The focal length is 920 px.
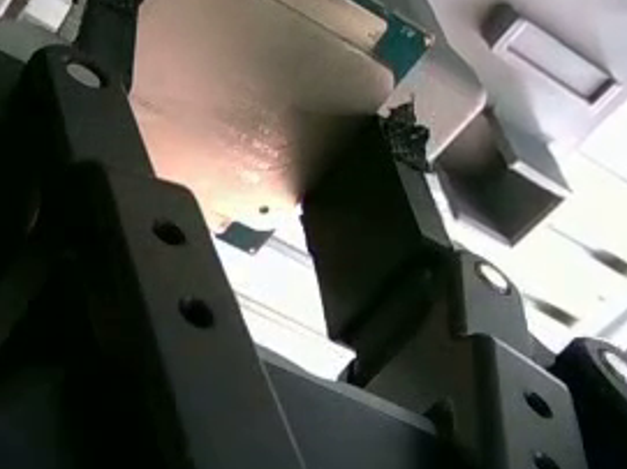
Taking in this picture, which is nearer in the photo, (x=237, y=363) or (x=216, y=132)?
(x=237, y=363)

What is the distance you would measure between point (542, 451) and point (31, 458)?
49mm

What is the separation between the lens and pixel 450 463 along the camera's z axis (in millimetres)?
93

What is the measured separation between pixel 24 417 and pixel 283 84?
8.6 cm

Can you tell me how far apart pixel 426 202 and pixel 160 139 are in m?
0.044

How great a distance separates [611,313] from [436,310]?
1.339 ft

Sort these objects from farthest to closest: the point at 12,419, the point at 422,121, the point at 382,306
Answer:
1. the point at 422,121
2. the point at 382,306
3. the point at 12,419

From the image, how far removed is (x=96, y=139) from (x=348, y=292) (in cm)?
5.6

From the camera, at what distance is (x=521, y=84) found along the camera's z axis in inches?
15.86

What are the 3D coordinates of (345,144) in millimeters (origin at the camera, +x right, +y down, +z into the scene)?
(5, -15, 153)

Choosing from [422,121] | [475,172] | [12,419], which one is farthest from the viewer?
[475,172]

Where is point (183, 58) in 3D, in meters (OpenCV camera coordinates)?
(-0.020, -0.027, 0.140)

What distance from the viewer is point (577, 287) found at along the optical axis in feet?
1.610

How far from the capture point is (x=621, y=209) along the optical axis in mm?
461

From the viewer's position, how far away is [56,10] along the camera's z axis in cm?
36.4

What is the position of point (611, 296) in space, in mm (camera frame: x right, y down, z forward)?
(149, 30, 497)

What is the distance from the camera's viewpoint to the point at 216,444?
0.222 ft

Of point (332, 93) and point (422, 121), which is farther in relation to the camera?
point (422, 121)

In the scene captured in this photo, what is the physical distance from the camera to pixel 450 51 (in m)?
0.244

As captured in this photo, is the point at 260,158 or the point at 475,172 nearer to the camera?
the point at 260,158

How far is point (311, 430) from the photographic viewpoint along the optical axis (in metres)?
0.085

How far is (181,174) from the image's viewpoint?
15.3cm
